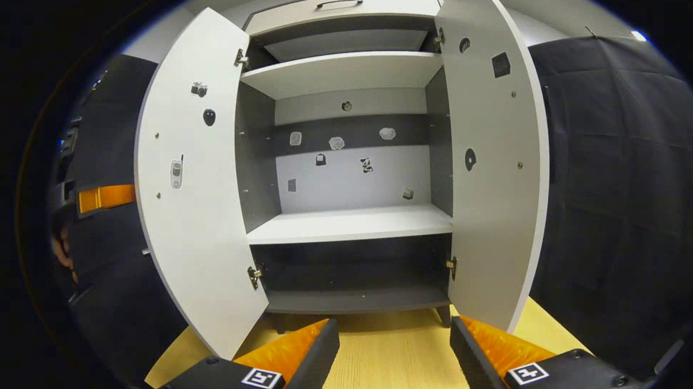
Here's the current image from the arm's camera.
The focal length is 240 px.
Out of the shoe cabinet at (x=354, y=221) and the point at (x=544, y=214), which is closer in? The point at (x=544, y=214)
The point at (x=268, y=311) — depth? 19.7 in
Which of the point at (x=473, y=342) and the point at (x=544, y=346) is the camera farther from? The point at (x=544, y=346)
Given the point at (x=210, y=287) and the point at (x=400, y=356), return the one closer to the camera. The point at (x=210, y=287)
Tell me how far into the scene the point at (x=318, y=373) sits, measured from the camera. 3.3 in
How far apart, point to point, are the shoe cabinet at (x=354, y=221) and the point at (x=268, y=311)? 13.9 in
